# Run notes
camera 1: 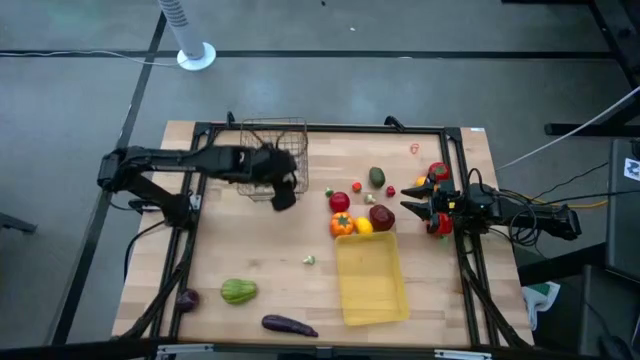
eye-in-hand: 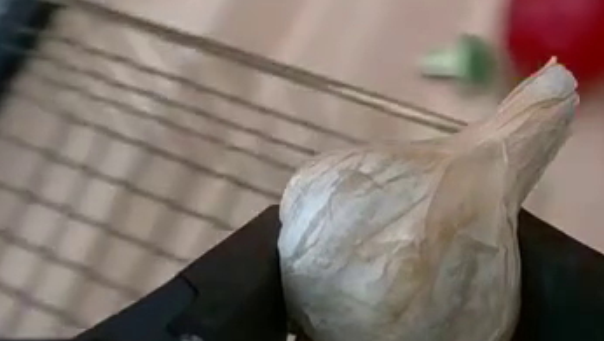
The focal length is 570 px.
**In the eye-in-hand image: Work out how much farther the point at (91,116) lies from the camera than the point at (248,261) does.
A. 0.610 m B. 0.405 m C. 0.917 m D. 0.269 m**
D

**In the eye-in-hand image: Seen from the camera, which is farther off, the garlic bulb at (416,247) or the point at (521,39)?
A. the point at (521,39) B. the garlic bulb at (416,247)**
A

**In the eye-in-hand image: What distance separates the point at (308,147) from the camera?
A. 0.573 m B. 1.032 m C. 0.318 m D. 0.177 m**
C

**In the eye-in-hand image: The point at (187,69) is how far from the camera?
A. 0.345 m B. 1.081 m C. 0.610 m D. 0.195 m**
A

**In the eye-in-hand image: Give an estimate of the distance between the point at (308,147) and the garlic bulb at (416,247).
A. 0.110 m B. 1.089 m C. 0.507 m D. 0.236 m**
D

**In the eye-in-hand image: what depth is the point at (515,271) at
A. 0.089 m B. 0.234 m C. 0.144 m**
A

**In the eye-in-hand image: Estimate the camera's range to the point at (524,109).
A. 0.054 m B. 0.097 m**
B

